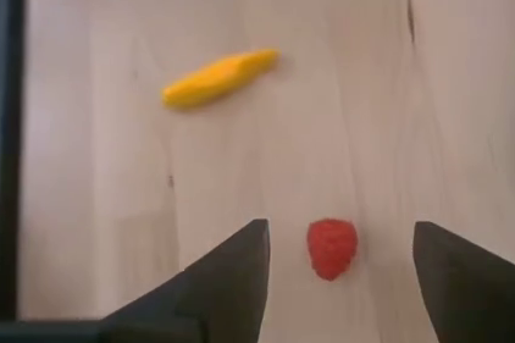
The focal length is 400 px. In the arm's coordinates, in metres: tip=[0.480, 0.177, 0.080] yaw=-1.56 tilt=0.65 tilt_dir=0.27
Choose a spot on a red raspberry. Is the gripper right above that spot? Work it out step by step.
Red raspberry: at (333, 249)
Going straight down, the gripper lands at: (366, 261)
Offset right in the image ≈ -0.013 m
Offset up in the image ≈ 0.004 m
Image right, in the arm's axes = (cos(yaw), sin(yaw)) = (cos(-1.56), sin(-1.56)) = (0.011, -1.000)
Image up, in the arm's axes = (-sin(yaw), cos(yaw)) = (1.000, 0.011)
Move = offset right × image right + offset up × image up = -0.013 × (0.011, -1.000) + 0.004 × (1.000, 0.011) = (0.004, 0.013) m
Target = tip + move = (0.480, 0.177) + (0.004, 0.013) = (0.484, 0.190) m
Distance to move = √(0.004² + 0.013²) = 0.014 m
Lined up (within 0.02 m)? 0.014 < 0.02, so yes
